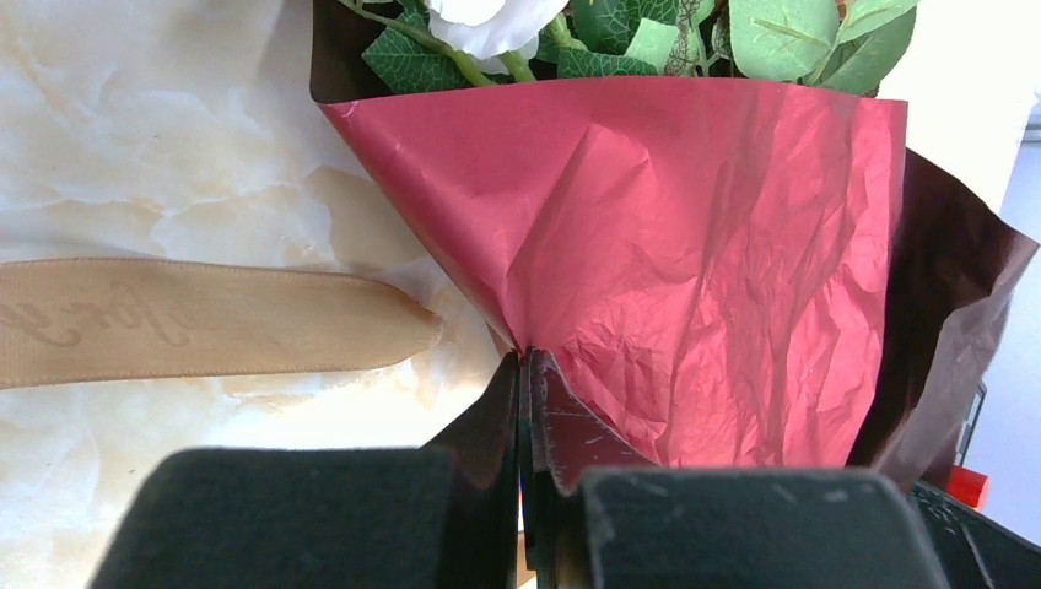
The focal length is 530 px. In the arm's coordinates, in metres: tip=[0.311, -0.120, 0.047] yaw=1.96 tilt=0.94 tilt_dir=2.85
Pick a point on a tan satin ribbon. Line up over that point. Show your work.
Tan satin ribbon: at (106, 319)
Where the gripper would land: (463, 338)
Offset right in the image ≈ -0.090 m
Offset up in the image ≈ 0.020 m
Image right, in the arm's axes = (cos(yaw), sin(yaw)) = (cos(1.96), sin(1.96)) = (-0.379, 0.925)
Image up, in the arm's axes = (-sin(yaw), cos(yaw)) = (-0.925, -0.379)
Move = offset right * image right + offset up * image up = -0.090 * (-0.379, 0.925) + 0.020 * (-0.925, -0.379) = (0.016, -0.091) m
Target = tip + move = (0.311, -0.120) + (0.016, -0.091) = (0.327, -0.211) m
Distance to move = sqrt(0.016^2 + (-0.091)^2) = 0.092 m
Lined up to begin with (within 0.02 m)? 0.092 >= 0.02, so no
